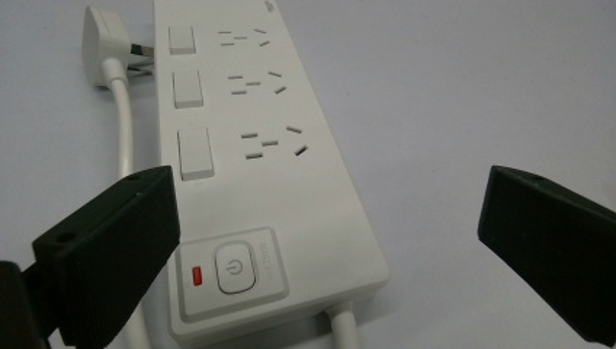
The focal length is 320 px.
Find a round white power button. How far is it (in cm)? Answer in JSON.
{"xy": [234, 266], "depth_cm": 11.6}
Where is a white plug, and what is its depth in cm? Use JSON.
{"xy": [100, 44], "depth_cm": 16.6}
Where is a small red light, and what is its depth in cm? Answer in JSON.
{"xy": [195, 277], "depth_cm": 11.2}
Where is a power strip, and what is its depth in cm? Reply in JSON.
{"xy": [269, 167], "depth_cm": 14.7}
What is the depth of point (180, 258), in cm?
11.6
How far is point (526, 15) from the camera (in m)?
0.338
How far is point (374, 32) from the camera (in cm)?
27.0
